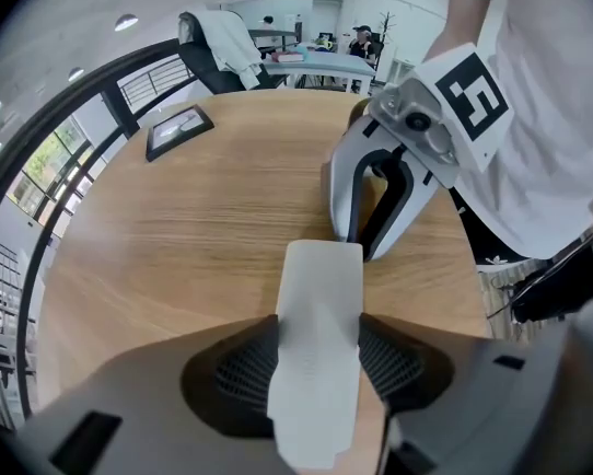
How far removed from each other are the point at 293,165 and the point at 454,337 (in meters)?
0.245

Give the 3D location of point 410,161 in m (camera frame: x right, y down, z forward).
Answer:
(0.095, -0.065, 0.112)

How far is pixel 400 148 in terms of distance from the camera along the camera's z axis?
0.111 m

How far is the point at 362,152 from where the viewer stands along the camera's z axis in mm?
110

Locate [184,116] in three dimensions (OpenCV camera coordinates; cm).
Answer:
(-29.5, -30.4, 32.6)

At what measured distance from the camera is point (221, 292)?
0.522 ft

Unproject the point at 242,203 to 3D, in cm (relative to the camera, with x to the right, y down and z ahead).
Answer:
(-6.9, -4.3, 20.4)

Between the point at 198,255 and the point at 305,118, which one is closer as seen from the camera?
the point at 198,255

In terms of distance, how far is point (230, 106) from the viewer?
0.345m

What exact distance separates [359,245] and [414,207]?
0.219 ft

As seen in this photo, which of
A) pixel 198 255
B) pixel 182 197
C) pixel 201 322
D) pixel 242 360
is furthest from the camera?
pixel 182 197

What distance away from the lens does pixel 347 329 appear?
0.097 metres

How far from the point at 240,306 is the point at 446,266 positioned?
0.235 meters

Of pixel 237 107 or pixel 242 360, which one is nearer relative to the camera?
pixel 242 360

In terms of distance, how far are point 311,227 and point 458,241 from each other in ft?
0.652

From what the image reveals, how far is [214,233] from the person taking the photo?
0.616 feet

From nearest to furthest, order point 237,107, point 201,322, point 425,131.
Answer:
point 425,131 < point 201,322 < point 237,107

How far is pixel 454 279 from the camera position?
0.141 metres

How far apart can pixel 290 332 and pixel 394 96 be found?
18.4 centimetres

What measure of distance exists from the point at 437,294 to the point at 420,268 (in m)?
0.036

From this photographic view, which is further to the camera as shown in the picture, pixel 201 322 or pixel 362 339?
pixel 201 322

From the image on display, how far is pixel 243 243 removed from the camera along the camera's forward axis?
181mm

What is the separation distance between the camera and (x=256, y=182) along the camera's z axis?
8.57 inches
